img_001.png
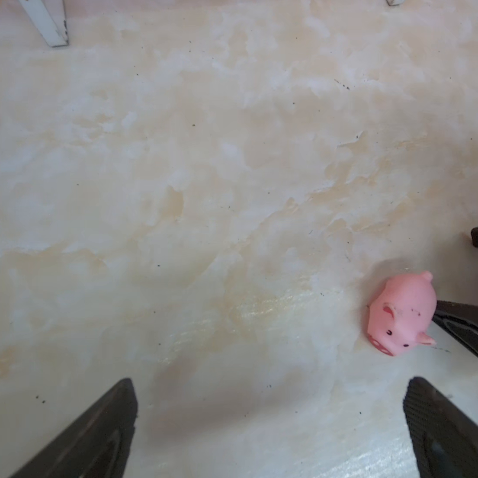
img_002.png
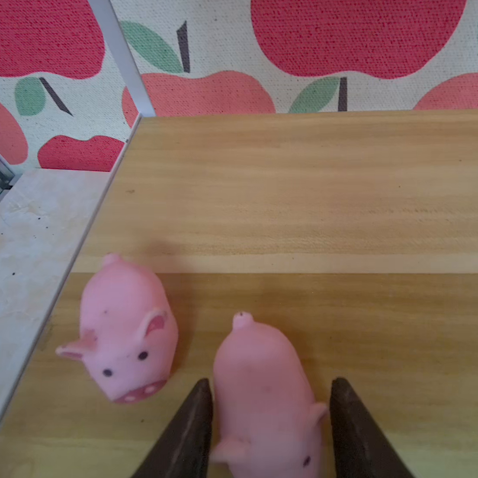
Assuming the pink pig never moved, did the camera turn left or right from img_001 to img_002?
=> right
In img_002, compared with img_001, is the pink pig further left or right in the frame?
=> left
